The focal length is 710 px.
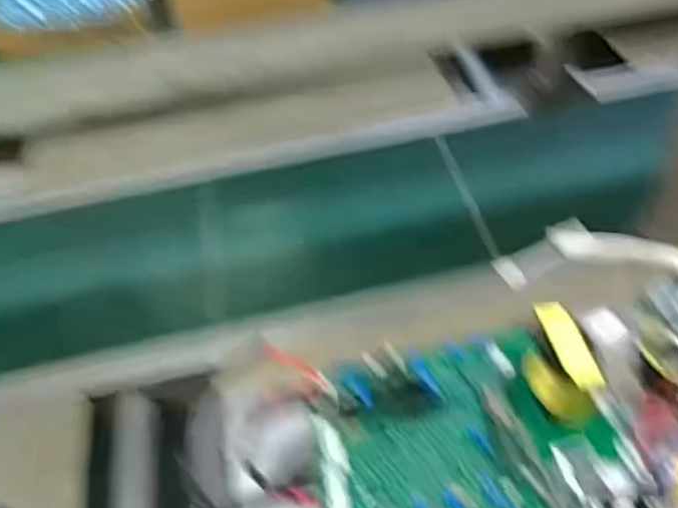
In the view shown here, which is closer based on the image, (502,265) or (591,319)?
(591,319)

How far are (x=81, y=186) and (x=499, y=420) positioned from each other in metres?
0.972

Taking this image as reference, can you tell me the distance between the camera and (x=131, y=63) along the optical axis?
0.609 m

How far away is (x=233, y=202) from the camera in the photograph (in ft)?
3.451

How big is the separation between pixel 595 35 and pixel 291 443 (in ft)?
3.463

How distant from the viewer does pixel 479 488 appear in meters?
0.400

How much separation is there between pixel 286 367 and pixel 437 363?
0.092m

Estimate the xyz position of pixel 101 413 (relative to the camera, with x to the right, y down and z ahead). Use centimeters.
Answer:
(-27.2, 18.0, 85.9)

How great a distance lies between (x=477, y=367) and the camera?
440 mm

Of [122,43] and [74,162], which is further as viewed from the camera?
[74,162]

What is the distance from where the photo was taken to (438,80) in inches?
49.88

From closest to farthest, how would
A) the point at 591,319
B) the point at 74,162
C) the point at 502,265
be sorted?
the point at 591,319, the point at 502,265, the point at 74,162

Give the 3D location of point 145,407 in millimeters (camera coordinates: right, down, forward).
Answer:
(-215, 168, 831)

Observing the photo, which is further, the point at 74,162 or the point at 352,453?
the point at 74,162

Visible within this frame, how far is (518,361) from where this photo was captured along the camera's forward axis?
0.436m

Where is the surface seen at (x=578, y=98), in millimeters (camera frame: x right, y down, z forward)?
(397, -258, 1150)

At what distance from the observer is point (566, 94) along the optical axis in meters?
1.144

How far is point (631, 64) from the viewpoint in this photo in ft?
3.978

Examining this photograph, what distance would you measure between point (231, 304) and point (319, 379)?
52.5 centimetres

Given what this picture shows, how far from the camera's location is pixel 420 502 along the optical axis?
0.400 metres

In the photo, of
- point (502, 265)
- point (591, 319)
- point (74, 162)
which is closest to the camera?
point (591, 319)

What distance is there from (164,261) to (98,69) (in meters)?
0.487

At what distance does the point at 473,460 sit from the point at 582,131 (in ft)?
2.881
